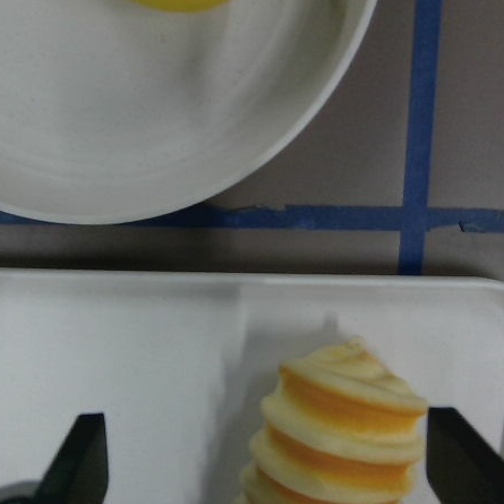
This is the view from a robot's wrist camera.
Question: Gripper-to-cream-white round bowl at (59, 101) alignment offset, please. A rough figure will do.
Answer: Left by 3 inches, up by 4 inches

Question: how far ahead along the gripper direction is the cream-white round bowl
A rough figure will do.
Answer: 2 inches

